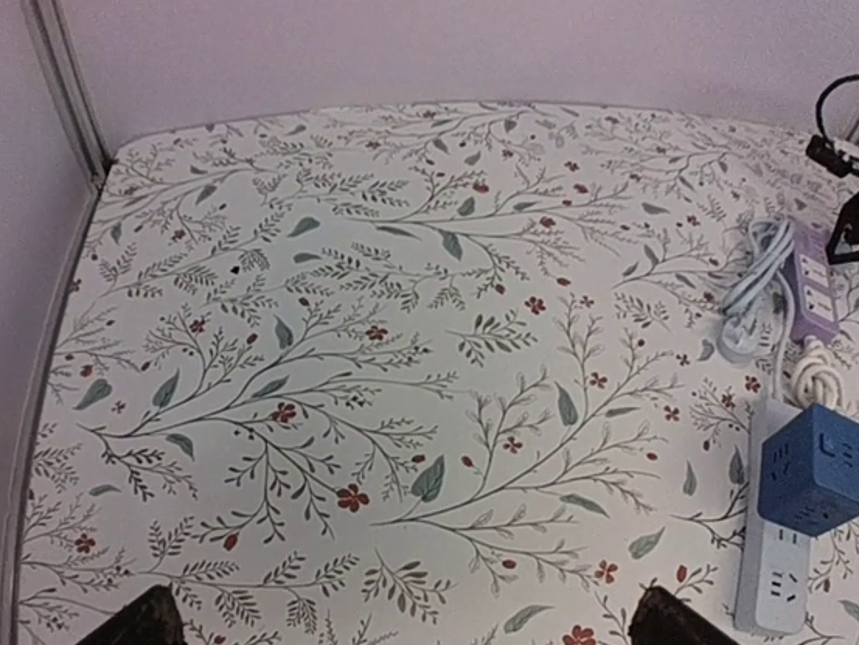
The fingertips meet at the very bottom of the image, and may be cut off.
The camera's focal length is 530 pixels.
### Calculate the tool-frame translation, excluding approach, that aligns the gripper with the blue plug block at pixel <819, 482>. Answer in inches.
The sideways and vertical offset from the gripper's axis to the blue plug block at pixel <819, 482> is 9.3 in right and 3.1 in down.

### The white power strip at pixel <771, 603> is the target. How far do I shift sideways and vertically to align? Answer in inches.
Jog 8.9 in right and 6.2 in down.

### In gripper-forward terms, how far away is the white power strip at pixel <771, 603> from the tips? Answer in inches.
About 3.9 in along the axis.

